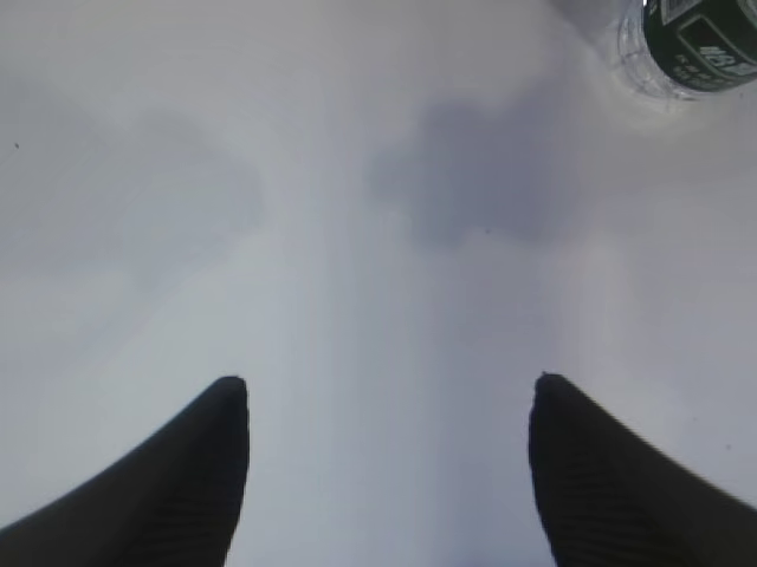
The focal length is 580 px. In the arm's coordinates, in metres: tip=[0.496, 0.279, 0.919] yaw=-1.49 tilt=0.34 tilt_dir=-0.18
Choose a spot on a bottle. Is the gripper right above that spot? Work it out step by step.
Bottle: at (687, 50)
Spot straight below the gripper: (355, 322)
Gap right in the picture ≈ 0.124 m
Gap up in the picture ≈ 0.110 m
Picture right, in the arm's axes = (cos(yaw), sin(yaw)) = (cos(-1.49), sin(-1.49)) = (0.081, -0.997)
Picture up, in the arm's axes = (-sin(yaw), cos(yaw)) = (0.997, 0.081)
Move = gap right × picture right + gap up × picture up = 0.124 × (0.081, -0.997) + 0.110 × (0.997, 0.081) = (0.120, -0.115) m
Target = tip + move = (0.496, 0.279) + (0.120, -0.115) = (0.616, 0.164) m
Length of the move = √(0.120² + (-0.115)²) = 0.166 m
Lined up (within 0.02 m)? 0.166 ≥ 0.02, so no
